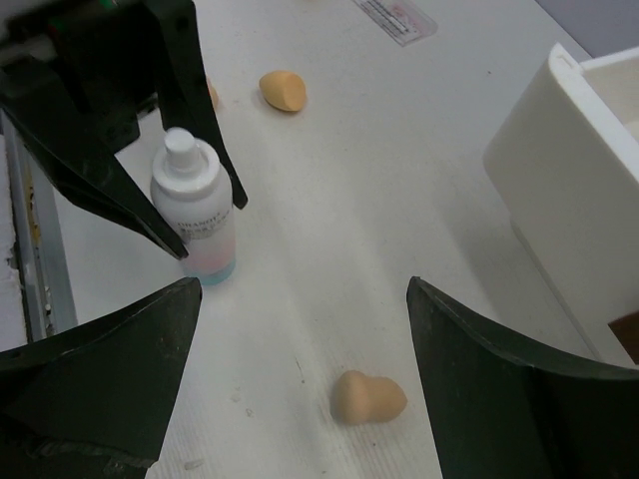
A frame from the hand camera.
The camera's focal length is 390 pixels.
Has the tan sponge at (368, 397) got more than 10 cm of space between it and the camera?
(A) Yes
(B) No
A
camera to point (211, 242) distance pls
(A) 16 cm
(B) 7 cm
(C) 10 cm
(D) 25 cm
D
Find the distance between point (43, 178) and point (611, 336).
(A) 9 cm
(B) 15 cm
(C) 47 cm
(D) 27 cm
C
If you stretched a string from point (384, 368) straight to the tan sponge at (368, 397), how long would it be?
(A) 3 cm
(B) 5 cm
B
